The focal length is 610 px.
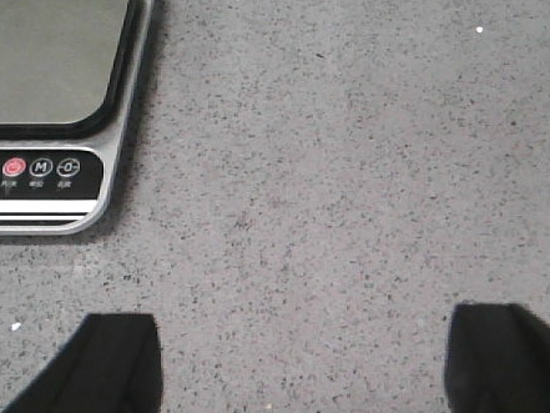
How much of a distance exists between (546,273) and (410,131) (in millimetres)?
109

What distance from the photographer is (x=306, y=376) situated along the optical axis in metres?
0.284

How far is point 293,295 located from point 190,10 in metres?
0.227

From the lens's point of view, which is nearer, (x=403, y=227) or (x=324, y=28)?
(x=403, y=227)

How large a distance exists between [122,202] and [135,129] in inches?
2.08

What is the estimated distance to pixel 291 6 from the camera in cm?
42.4

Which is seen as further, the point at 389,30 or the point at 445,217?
the point at 389,30

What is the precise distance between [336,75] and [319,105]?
2.7 centimetres

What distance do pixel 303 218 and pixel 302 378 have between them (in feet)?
0.280

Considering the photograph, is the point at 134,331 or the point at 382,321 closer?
the point at 134,331

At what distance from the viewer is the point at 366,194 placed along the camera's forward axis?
33.6 cm

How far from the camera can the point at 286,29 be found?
0.412m

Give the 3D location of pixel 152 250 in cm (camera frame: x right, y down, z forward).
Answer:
(-6.4, 2.3, 32.5)

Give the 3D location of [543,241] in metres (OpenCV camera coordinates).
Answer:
(0.138, 0.018, 0.314)

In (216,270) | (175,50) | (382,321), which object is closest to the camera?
(382,321)

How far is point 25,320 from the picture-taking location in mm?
308

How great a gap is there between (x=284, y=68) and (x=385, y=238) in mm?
138

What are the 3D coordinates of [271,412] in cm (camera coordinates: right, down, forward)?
(-0.2, 9.1, 27.7)

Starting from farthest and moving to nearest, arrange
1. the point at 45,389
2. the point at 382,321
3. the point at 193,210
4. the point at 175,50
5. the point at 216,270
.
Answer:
the point at 175,50 → the point at 193,210 → the point at 216,270 → the point at 382,321 → the point at 45,389

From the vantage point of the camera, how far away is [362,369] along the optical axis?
28.4 centimetres

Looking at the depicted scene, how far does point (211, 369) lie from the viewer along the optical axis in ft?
0.947

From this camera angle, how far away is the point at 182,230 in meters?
0.330

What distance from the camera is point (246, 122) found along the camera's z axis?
36.8 centimetres
